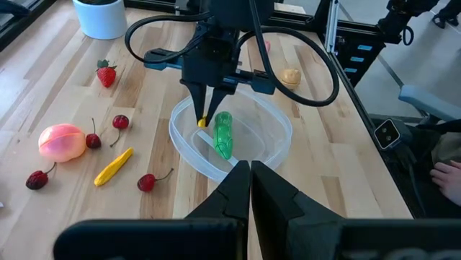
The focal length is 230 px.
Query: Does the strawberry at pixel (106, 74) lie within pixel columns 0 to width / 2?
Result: Yes.
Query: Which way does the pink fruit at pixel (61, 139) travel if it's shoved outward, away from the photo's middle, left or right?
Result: Left.
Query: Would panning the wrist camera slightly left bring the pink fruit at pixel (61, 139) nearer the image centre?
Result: Yes.
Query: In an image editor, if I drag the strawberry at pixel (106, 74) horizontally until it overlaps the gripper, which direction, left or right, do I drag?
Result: Right.
